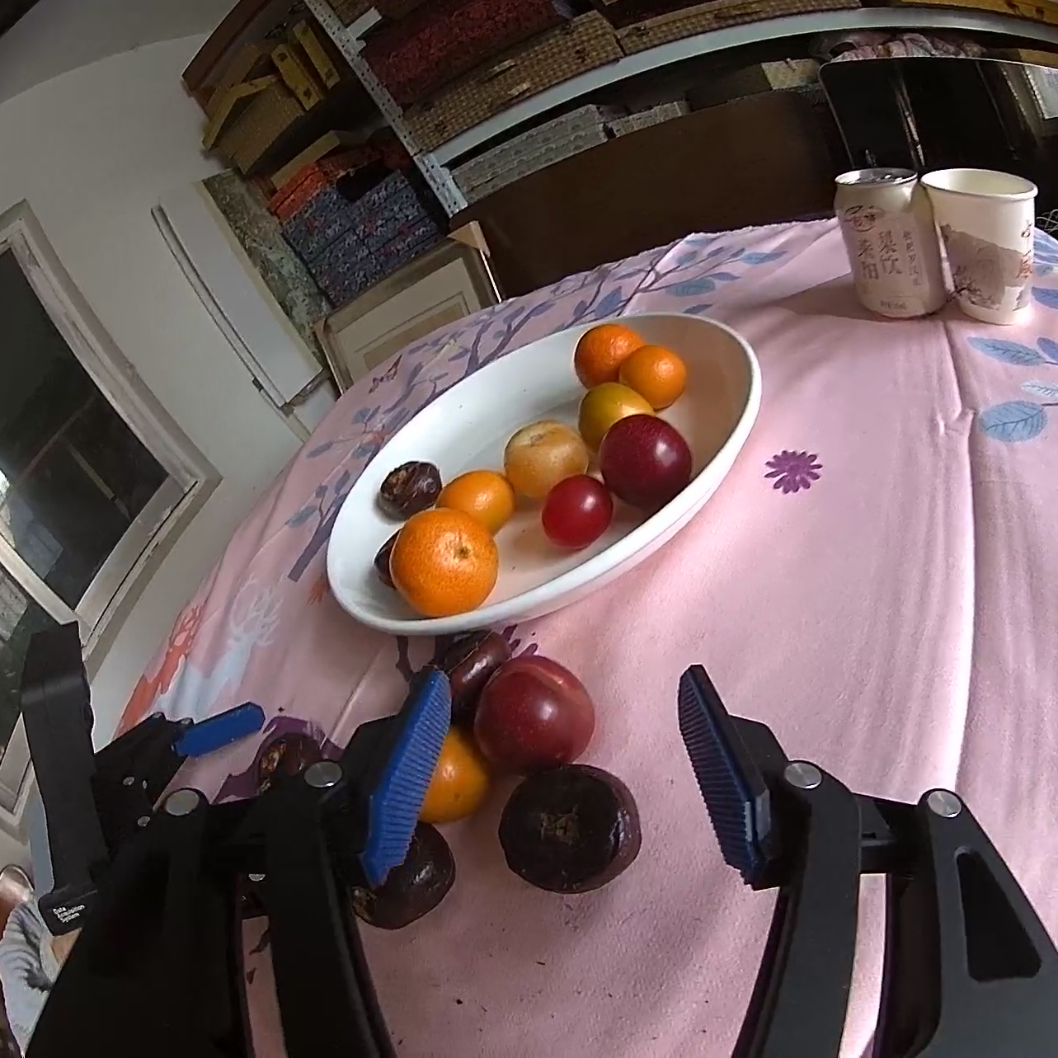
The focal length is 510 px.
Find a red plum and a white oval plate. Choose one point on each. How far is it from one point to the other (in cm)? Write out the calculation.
Red plum: pixel (534, 712), depth ~ 14.5 cm
White oval plate: pixel (716, 481), depth ~ 17.7 cm
Difference across the image ~ 9.6 cm
Depth difference = 17.7 - 14.5 = 3.2 cm
Distance = sqrt(difference across the image**2 + depth difference**2) = sqrt(9.6**2 + 3.2**2) = 10.1 cm
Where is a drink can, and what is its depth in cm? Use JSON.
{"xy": [889, 242], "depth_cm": 20.7}
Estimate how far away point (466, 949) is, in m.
0.13
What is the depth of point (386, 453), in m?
0.34
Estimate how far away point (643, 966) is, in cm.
10.5
